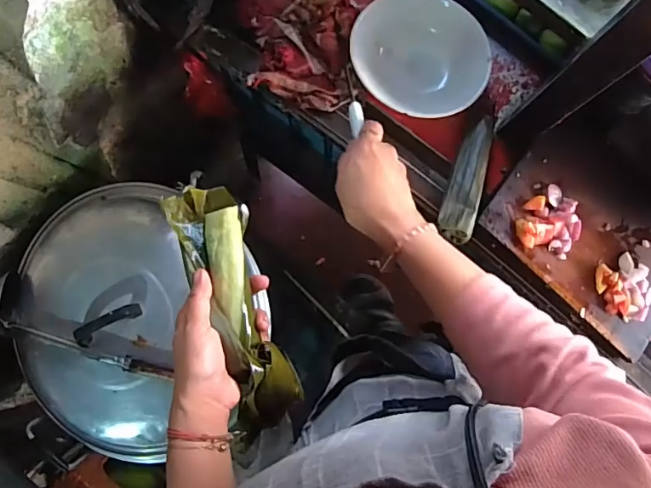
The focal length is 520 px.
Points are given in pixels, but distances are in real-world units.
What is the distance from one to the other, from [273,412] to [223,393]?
0.215 feet

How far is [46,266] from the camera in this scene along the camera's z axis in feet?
2.047

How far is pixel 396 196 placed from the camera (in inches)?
18.21

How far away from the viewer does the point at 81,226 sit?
2.090 feet

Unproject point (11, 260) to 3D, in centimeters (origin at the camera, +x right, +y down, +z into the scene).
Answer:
(-45.8, 1.7, 66.5)

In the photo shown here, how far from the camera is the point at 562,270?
0.528 meters

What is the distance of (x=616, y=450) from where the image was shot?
20.5 centimetres

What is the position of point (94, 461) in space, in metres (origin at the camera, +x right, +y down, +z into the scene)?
(-0.503, 0.466, 0.980)

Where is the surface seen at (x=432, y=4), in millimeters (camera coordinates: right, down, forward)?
(123, -278, 549)

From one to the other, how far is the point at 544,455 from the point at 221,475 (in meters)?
0.274

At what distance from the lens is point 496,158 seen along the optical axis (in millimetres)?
581

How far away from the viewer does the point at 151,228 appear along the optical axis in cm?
62.9

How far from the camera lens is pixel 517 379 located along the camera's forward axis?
1.180 feet

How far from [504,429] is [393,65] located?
433 mm

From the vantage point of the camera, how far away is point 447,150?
22.67 inches
